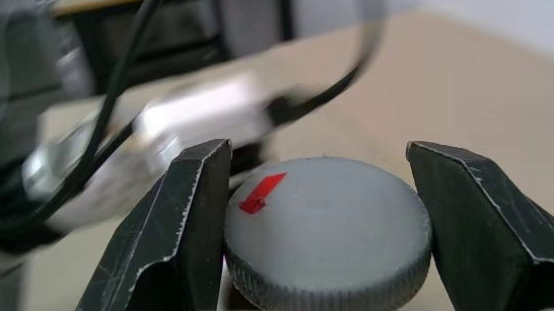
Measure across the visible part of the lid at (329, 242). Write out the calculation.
Physical span ~ 4.3 cm
Edges: (224, 242), (431, 242)
Apparent span = 431 - 224 = 207 px
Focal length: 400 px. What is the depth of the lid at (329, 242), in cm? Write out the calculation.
Distance from the camera = focal length * physical span / apparent span = 400 * 4.3 / 207 = 8.3 cm
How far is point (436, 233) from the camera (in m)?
0.086
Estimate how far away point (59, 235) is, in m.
0.262
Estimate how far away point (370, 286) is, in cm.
7.4
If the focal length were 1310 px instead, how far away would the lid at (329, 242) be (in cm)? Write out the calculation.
Distance from the camera = focal length * physical span / apparent span = 1310 * 4.3 / 207 = 27.2 cm
